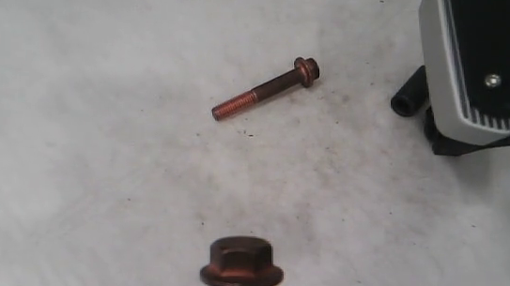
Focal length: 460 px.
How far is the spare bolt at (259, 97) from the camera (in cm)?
28.5
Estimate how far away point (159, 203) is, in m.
0.267
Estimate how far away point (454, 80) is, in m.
0.195
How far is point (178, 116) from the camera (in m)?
0.283
